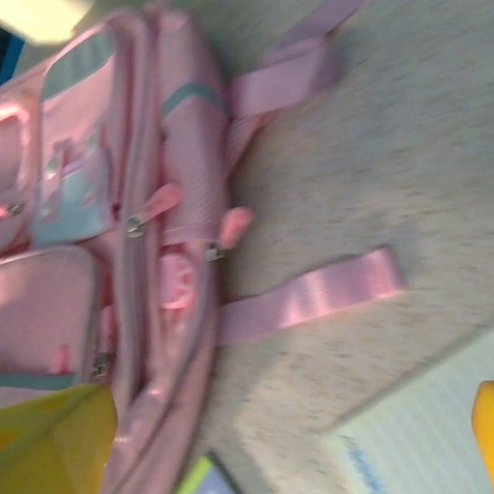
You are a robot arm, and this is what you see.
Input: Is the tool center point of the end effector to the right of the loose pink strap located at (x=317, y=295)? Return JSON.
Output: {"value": false}
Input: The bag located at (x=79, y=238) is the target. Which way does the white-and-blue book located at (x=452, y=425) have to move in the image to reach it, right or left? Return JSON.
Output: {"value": "left"}
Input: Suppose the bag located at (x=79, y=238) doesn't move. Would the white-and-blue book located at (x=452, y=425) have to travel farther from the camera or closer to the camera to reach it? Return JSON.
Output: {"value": "farther"}
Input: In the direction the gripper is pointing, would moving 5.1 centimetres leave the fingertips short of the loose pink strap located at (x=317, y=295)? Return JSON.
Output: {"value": true}
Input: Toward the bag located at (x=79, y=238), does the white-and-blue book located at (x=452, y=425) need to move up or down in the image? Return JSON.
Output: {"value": "up"}
